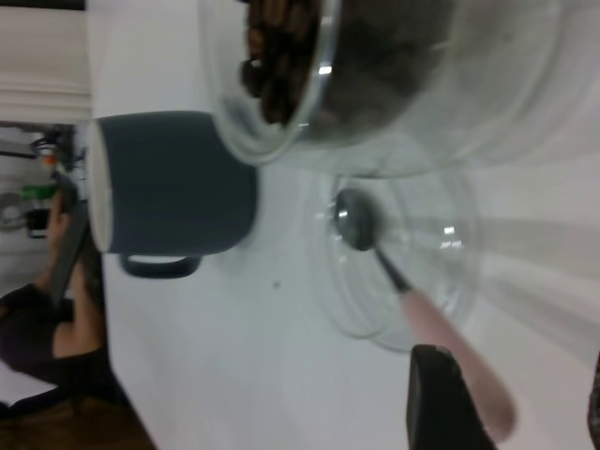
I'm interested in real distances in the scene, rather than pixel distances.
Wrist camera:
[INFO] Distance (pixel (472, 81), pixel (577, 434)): 11 cm
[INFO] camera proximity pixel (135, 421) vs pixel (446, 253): pixel (446, 253)
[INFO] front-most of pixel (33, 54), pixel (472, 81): pixel (472, 81)
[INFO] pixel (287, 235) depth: 32 cm
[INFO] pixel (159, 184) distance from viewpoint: 32 cm
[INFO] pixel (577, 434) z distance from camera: 17 cm
